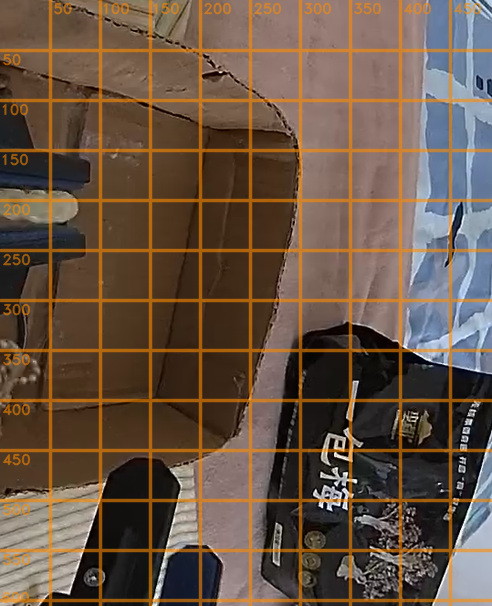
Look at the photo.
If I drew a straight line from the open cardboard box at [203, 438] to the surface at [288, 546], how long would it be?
20.3 centimetres
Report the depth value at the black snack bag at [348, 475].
39.4 centimetres
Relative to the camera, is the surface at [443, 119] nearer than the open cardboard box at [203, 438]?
No
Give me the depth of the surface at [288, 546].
42.2 centimetres
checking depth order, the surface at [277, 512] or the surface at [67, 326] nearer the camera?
The surface at [67, 326]
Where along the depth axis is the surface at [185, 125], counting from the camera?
27.7 centimetres
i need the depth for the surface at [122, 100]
24.5 centimetres
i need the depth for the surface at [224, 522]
39.7 centimetres
